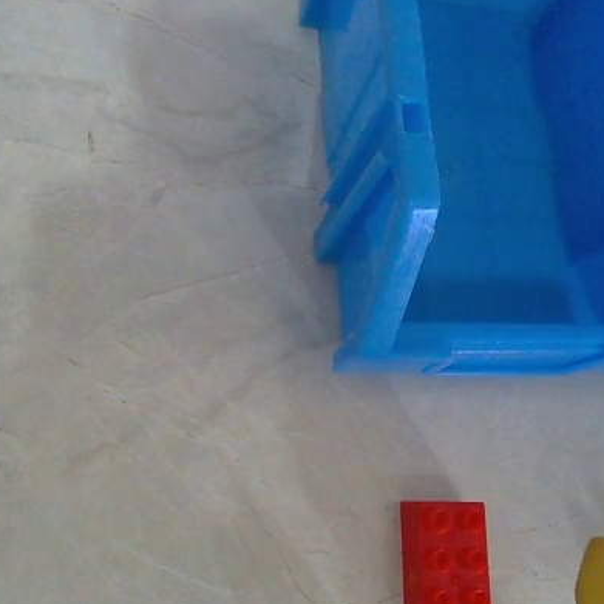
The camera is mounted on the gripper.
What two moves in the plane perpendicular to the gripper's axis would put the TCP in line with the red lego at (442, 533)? 7.3 cm right / 11.2 cm down
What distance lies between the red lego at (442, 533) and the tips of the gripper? 18.4 cm
